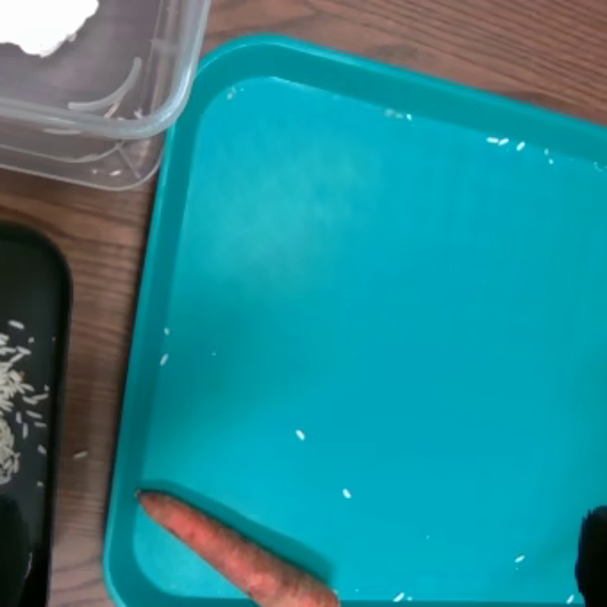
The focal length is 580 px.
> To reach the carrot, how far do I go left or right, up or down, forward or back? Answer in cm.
Left 0.6 cm, then down 18.5 cm, then forward 13.5 cm.
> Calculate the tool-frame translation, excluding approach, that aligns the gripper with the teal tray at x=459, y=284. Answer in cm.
Right 8.5 cm, then down 5.0 cm.
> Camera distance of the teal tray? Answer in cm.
About 32.2 cm.
